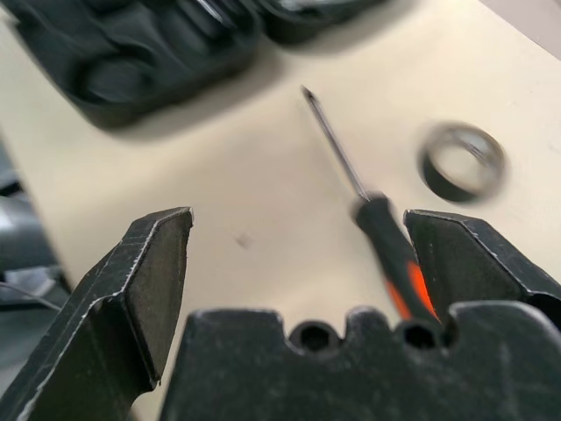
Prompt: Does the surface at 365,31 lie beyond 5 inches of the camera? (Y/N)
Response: Y.

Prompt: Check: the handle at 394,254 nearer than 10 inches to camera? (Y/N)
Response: Y.

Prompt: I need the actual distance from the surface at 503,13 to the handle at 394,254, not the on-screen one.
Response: 9.9 inches.

